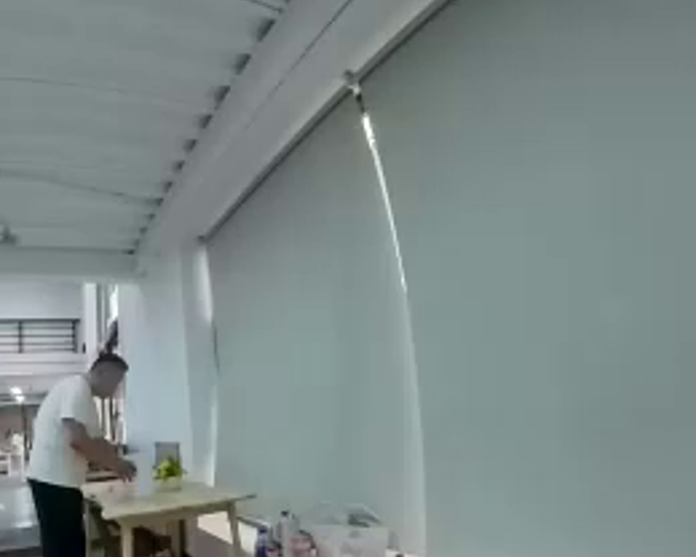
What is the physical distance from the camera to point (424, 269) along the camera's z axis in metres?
1.57

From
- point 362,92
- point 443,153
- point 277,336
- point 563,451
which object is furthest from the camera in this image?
point 277,336

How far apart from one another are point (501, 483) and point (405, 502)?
0.46m

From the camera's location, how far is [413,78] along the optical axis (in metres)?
1.69

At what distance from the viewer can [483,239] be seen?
4.633 ft

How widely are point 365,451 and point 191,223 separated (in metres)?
2.10

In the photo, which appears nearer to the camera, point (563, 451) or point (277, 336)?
point (563, 451)

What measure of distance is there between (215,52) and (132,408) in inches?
137.49

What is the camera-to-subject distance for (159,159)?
2572mm

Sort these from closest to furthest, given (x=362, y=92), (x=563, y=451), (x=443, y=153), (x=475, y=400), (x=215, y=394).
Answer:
(x=563, y=451) < (x=475, y=400) < (x=443, y=153) < (x=362, y=92) < (x=215, y=394)

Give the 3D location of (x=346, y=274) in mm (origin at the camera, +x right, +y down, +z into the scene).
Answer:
(-5, -18, 1884)

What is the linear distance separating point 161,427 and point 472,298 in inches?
108.70

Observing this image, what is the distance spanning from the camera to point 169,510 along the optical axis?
1.47 meters

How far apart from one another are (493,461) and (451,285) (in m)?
0.59

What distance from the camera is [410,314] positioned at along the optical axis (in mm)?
1583

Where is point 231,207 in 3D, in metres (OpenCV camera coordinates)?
(-0.738, -0.490, 2.707)

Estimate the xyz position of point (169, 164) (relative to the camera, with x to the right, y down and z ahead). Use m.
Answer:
(-1.140, -0.825, 2.669)

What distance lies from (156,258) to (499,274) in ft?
9.49

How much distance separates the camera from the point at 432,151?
160.1 centimetres

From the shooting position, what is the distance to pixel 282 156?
2327 mm

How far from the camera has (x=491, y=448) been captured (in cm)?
125.5

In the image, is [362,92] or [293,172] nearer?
[362,92]

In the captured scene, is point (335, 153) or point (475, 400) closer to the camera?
point (475, 400)
